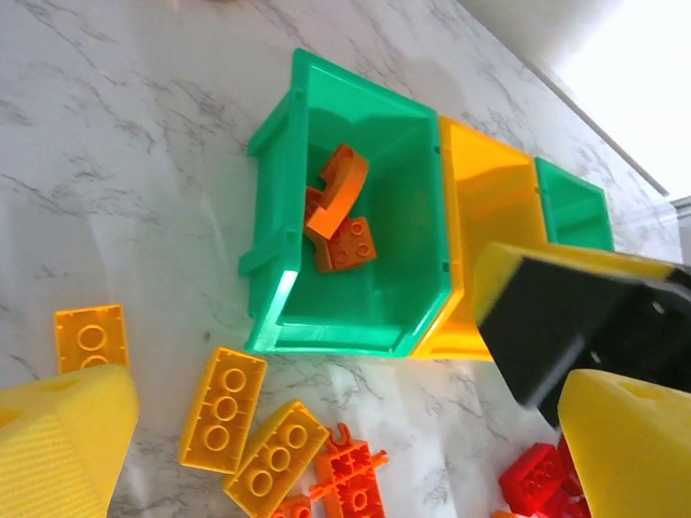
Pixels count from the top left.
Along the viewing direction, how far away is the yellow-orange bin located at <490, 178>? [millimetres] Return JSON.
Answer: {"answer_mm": 392}
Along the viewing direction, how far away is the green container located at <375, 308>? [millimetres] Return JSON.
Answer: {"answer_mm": 328}
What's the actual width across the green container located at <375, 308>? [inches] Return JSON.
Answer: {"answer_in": 5.1}
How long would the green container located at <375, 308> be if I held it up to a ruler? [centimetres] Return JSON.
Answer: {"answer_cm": 18.3}
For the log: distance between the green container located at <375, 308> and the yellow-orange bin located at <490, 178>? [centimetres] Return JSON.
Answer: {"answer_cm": 17.1}
